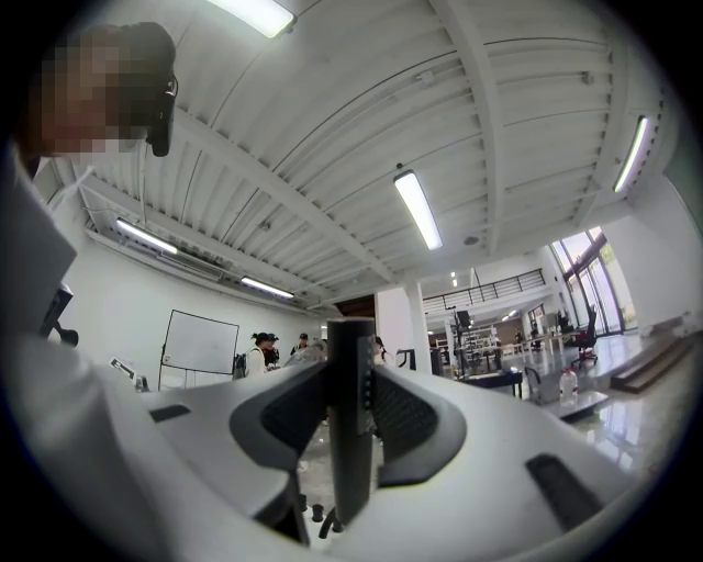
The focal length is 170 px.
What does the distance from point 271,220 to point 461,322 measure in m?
3.988

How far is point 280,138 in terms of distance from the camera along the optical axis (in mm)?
1094

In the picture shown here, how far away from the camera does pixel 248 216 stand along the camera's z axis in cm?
189.1

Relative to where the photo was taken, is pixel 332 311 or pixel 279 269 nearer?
pixel 279 269

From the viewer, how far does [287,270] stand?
3.299 meters

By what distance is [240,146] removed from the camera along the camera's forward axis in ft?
3.550

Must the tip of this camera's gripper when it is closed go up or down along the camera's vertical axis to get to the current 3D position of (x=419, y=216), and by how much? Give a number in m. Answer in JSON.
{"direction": "up", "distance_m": 0.670}

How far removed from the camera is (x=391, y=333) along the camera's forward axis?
3692 mm

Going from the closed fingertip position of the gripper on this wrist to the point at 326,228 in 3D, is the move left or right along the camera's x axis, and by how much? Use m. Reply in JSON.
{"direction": "left", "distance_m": 0.290}

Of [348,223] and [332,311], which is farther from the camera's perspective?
[332,311]

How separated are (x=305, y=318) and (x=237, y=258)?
9.780ft

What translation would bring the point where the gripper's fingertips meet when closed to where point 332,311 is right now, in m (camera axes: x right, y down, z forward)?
(-0.582, 0.955, 4.902)

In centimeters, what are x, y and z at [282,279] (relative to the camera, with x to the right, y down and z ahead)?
(-142.5, 1.7, 328.8)

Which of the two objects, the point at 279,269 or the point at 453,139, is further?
the point at 279,269

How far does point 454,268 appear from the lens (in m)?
2.734

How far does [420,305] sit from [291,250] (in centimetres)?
246.5

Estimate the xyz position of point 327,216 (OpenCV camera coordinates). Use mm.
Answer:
(-292, -769, 1971)

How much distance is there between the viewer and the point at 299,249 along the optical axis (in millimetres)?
2637

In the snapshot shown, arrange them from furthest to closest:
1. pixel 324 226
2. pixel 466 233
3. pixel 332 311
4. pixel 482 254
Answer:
pixel 332 311 > pixel 482 254 > pixel 466 233 > pixel 324 226

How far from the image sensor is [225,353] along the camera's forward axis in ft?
7.591

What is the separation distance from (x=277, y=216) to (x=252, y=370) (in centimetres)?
204.1

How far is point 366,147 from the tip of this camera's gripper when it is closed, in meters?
1.627

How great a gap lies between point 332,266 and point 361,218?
1.330 meters

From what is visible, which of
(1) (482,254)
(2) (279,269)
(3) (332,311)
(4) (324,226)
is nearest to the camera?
(4) (324,226)

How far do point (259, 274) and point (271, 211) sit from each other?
2.036m

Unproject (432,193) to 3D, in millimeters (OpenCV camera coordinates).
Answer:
(905, -952, 1626)

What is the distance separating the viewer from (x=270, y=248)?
8.459 ft
